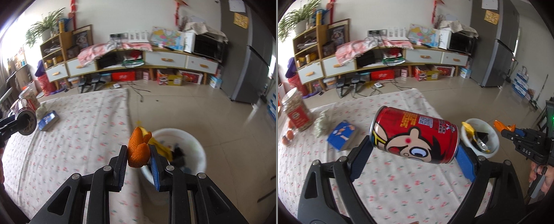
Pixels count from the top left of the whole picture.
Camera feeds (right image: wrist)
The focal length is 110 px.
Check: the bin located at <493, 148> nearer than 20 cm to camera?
Nope
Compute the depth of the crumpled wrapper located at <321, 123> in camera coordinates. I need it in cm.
Around 23.2 cm.
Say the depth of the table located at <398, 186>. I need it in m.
Its depth is about 0.192 m.
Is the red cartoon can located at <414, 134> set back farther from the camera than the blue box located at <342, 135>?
Nope
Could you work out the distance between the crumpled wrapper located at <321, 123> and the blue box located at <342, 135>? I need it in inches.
roughly 3.3 in
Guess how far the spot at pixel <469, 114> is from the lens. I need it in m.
Around 0.879 m.
